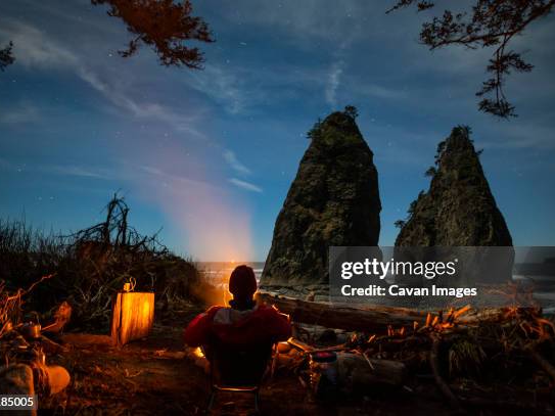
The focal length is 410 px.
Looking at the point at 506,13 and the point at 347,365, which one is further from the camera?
the point at 506,13

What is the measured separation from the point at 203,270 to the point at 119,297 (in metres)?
10.7

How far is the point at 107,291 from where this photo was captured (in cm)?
991

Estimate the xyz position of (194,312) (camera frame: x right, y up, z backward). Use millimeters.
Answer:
(-2595, -3269, -12901)

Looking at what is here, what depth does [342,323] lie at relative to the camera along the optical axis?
7838 mm

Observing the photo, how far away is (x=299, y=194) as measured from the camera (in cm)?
5219

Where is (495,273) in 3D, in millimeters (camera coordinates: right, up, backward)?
(25987, -7813, -49543)

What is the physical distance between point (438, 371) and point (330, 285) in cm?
4398

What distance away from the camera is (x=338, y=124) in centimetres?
5525

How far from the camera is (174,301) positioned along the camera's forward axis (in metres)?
13.2

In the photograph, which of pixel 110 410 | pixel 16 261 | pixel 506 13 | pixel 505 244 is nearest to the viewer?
pixel 110 410

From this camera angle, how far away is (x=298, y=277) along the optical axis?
157 ft

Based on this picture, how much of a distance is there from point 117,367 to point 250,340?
9.08ft

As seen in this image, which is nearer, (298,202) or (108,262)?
(108,262)

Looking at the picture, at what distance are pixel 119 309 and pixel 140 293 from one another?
633mm

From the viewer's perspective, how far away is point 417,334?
6.73 metres

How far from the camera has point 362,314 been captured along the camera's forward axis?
25.4 feet

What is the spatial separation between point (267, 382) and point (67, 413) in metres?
2.84

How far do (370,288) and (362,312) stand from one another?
49901 mm

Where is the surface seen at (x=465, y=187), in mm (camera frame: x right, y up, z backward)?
(22392, 2430, -49379)

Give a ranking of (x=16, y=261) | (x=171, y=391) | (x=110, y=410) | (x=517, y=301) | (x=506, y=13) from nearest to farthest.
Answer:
(x=110, y=410)
(x=171, y=391)
(x=517, y=301)
(x=506, y=13)
(x=16, y=261)

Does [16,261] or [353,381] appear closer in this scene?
[353,381]

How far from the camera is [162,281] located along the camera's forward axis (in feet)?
42.8
